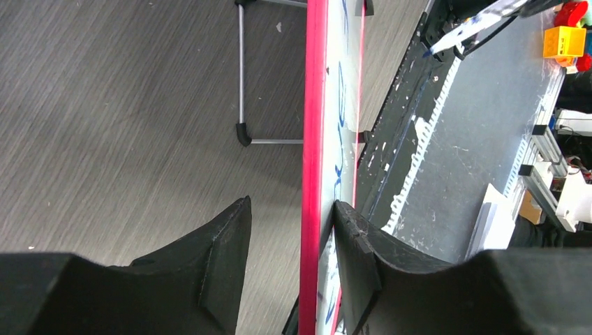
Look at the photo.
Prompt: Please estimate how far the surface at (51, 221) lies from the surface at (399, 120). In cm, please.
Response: 44.2 centimeters

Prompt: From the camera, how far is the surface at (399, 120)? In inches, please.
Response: 18.5 inches

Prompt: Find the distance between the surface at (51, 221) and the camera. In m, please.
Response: 0.243 meters

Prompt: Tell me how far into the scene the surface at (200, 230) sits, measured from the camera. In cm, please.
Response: 10.0 centimeters

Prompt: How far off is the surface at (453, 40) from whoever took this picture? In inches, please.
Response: 7.1 inches

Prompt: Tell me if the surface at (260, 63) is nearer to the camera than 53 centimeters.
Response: yep

